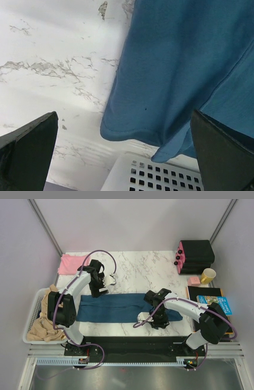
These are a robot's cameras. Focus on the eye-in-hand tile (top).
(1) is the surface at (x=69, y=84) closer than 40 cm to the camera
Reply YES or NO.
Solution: YES
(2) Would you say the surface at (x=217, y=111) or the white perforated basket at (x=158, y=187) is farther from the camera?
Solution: The white perforated basket at (x=158, y=187)
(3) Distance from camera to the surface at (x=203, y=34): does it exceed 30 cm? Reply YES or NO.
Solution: NO
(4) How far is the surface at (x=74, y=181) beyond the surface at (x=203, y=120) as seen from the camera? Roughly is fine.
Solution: ~28 cm
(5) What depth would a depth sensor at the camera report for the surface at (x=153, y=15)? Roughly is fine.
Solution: ~18 cm
